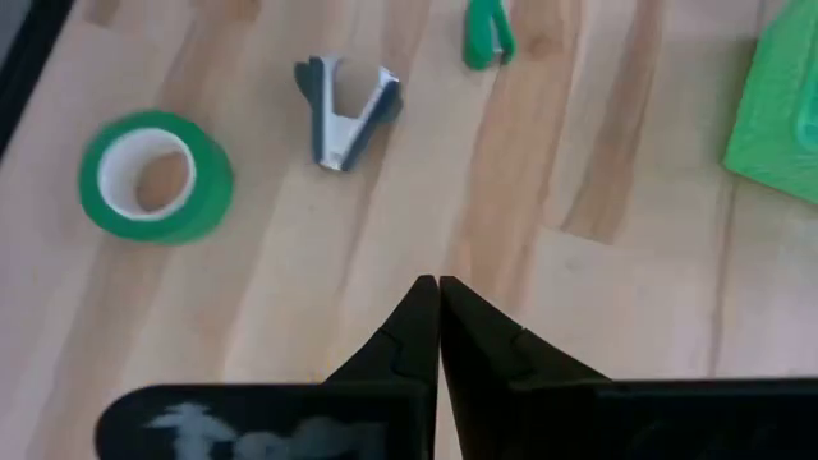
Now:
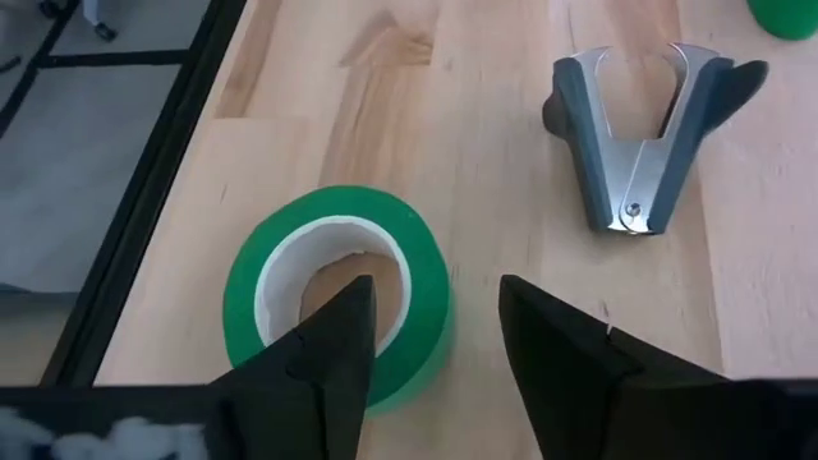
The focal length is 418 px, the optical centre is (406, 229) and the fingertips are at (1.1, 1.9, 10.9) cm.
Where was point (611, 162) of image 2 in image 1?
[331, 126]
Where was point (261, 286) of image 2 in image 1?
[101, 168]
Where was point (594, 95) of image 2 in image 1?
[329, 83]
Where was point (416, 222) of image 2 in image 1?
[207, 143]
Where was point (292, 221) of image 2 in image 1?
[128, 126]
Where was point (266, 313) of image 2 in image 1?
[107, 186]
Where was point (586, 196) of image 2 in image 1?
[315, 142]
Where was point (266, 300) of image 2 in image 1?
[106, 178]
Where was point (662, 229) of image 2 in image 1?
[348, 170]
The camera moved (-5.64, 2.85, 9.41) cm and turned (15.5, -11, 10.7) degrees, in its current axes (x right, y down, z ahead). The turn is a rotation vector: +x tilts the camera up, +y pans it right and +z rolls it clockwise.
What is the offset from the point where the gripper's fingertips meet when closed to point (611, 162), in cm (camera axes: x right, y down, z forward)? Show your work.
In image 1: (331, 126)
Lens distortion: small
Without the rotation = (331, 126) rotated by (-15.5, 11, -10.7) degrees = (406, 249)
Parallax in x = 406 - 611 = -205 px
Pixels from centre = 406 - 406 = 0 px
Depth = (focal length * move right - pixels from centre * move ahead) / parallax = (418 * (-5.64) - 0 * 9.41) / (-205) = (-2357.52 - 0) / (-205) = -2357.52 / (-205) = 11.5 cm
Right of the camera = (x - centre x) * depth / focal length = (611 - 406) * 11.5 / 418 = 5.6 cm
Down from the camera = (y - centre y) * depth / focal length = (162 - 229) * 11.5 / 418 = -1.8 cm
Offset = (right, down, depth) - fingertips = (5.6, -1.8, 11.5) - (1.1, 1.9, 10.9) = (4.5, -3.7, 0.6) cm
If I closed now, would that point be between the fingertips? no
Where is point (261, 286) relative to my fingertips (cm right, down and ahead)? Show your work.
In image 1: (101, 168)
Lens distortion: too large to triangulate
Depth ≈ 10.2 cm
Right of the camera = (x - centre x) * depth / focal length = (261 - 406) * 10.2 / 418 = -3.5 cm
Down from the camera = (y - centre y) * depth / focal length = (286 - 229) * 10.2 / 418 = 1.4 cm
Offset = (right, down, depth) - fingertips = (-3.5, 1.4, 10.2) - (1.1, 1.9, 10.9) = (-4.6, -0.5, -0.7) cm
If I closed now, would that point be between the fingertips? maybe
